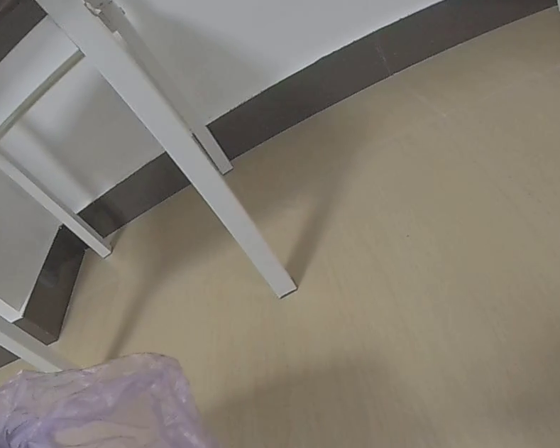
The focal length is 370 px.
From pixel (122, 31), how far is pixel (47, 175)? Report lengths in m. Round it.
Around 0.36 m.
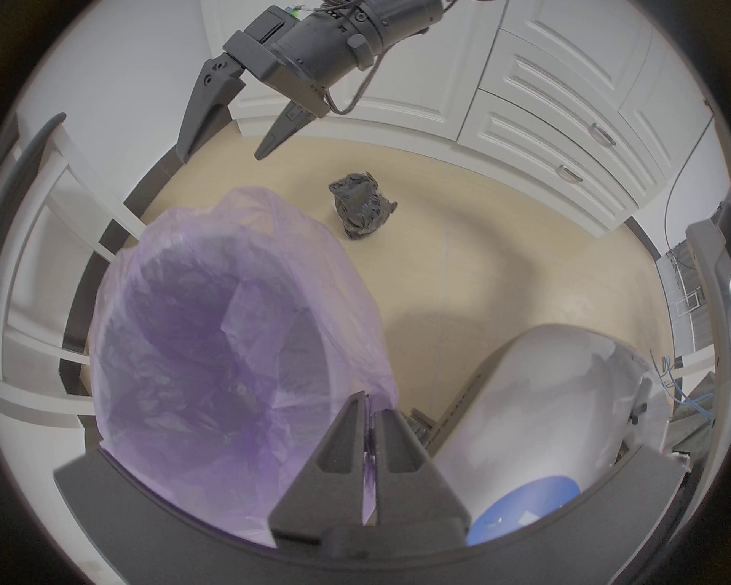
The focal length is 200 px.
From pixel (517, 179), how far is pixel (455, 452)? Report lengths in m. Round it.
Around 0.79 m.
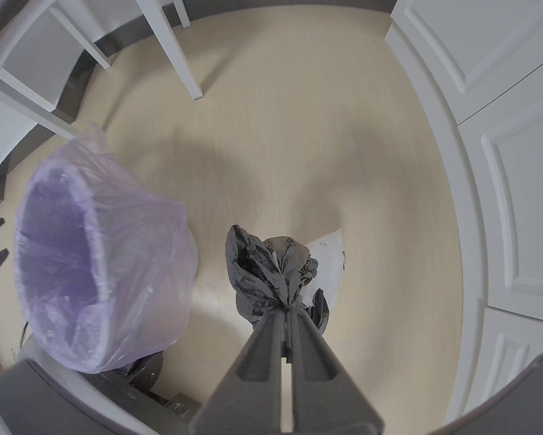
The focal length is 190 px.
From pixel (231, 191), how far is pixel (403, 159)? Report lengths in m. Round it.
Around 0.39 m.
